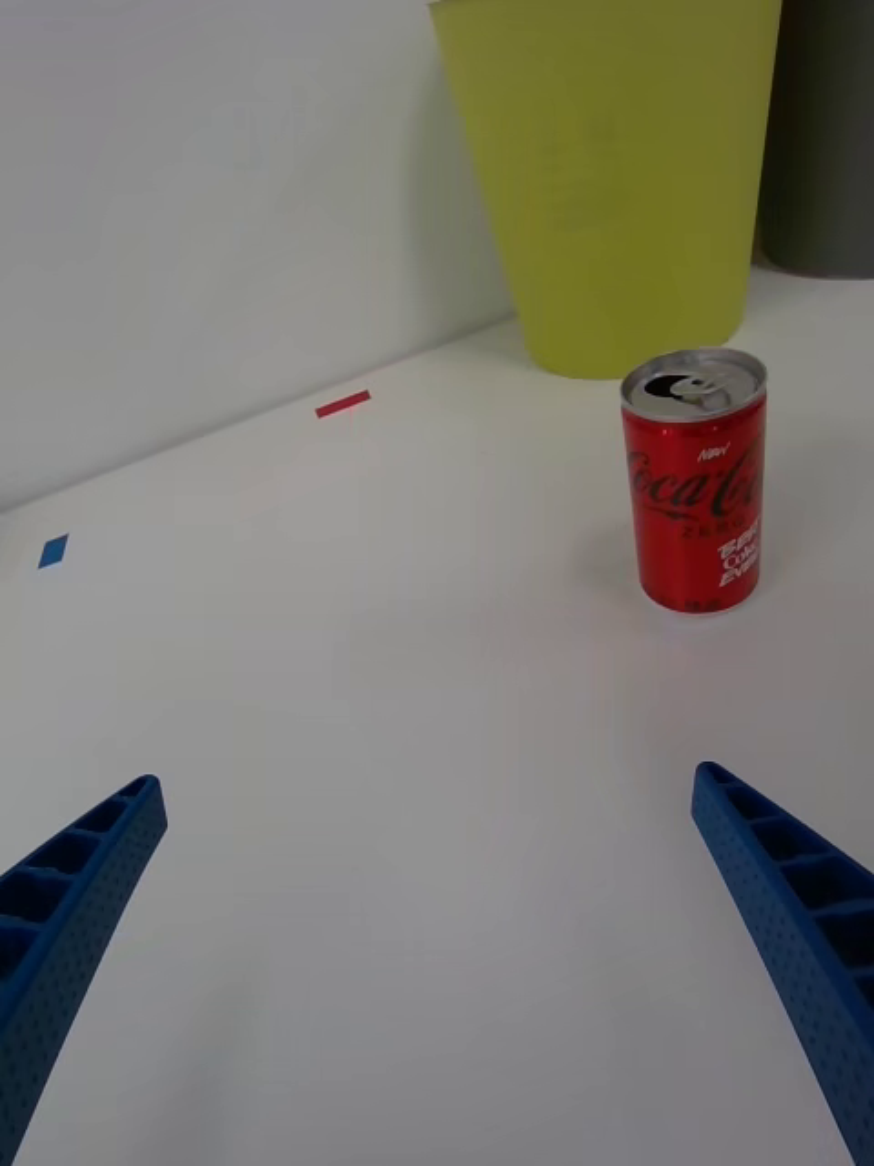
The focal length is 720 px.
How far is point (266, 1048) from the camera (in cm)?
22.0
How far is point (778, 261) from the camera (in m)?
0.54
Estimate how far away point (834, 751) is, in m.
0.24
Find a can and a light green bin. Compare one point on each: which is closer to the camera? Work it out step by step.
Can: pixel (696, 485), depth ≈ 26.6 cm
Light green bin: pixel (610, 184), depth ≈ 40.0 cm
Compare the depths: 26.6 < 40.0
Answer: can
